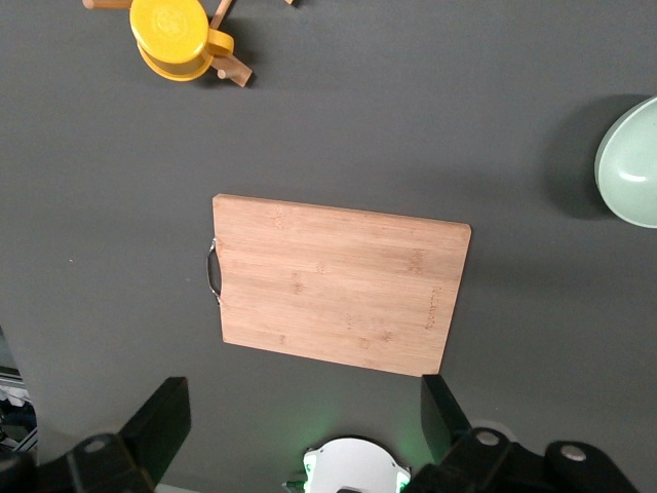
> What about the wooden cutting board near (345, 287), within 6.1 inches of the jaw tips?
no
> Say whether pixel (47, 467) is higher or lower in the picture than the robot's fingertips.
lower
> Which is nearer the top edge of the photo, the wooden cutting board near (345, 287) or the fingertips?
the wooden cutting board near (345, 287)
